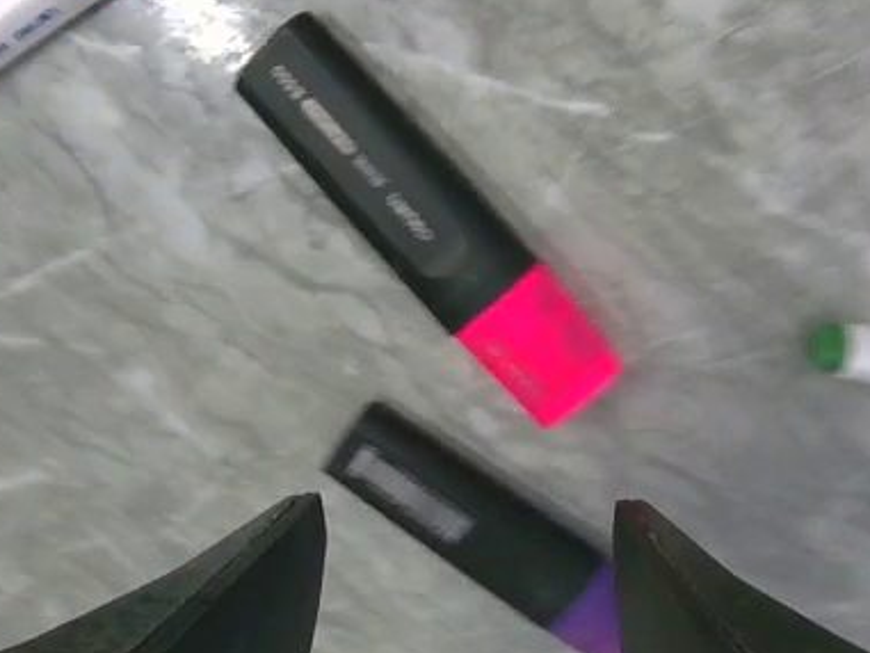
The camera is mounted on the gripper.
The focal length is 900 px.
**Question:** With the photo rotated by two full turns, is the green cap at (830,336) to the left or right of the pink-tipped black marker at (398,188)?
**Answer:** right

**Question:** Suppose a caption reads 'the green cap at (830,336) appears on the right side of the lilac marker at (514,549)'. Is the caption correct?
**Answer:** yes

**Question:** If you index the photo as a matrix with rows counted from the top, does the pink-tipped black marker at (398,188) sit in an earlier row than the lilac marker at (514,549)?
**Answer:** yes

